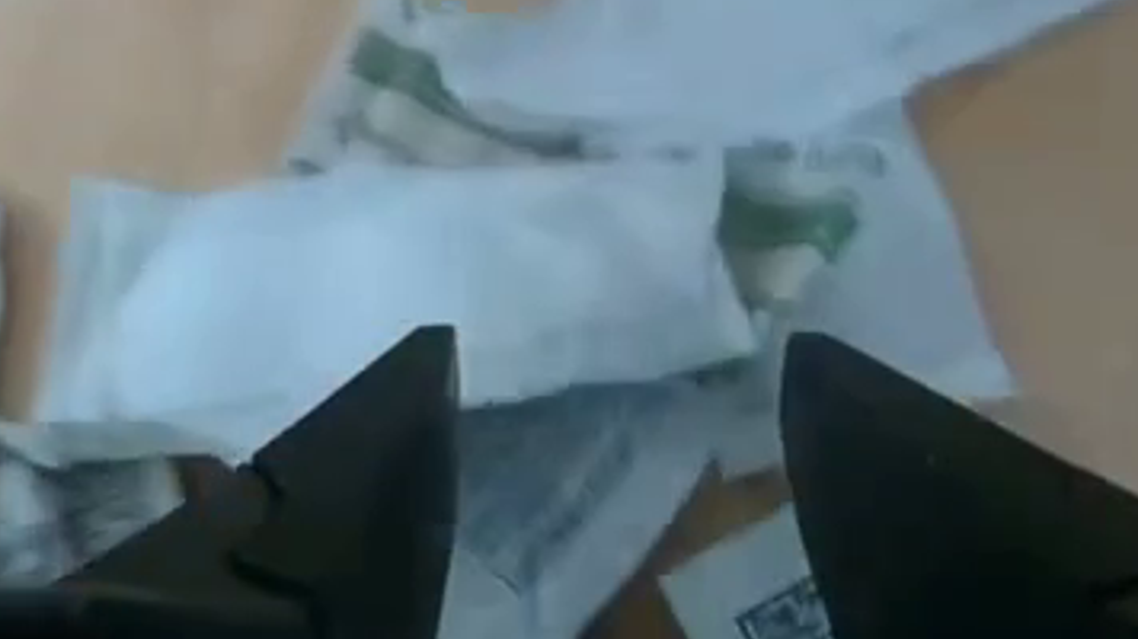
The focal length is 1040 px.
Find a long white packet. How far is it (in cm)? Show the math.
Location: (557, 260)
Edge pixels: (109, 348), (715, 231)
Size in the image = sqrt((715 - 109)^2 + (348 - 231)^2) = 617 px
Real size ≈ 7.9 cm
Distance = focal length * real size / size in the image = 1040 * 7.9 / 617 = 13.3 cm
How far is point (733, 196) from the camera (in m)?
0.129
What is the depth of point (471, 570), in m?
0.118
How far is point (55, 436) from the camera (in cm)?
13.1
